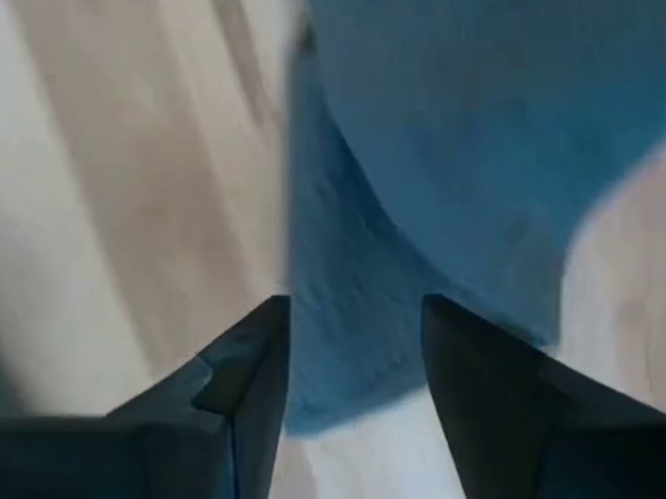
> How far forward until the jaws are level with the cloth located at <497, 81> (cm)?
About 7.9 cm, forward only.
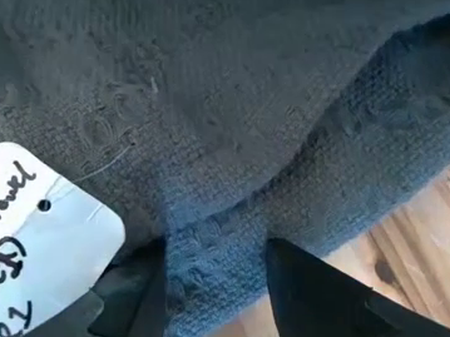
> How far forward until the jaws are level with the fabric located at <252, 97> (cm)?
About 3.3 cm, forward only.
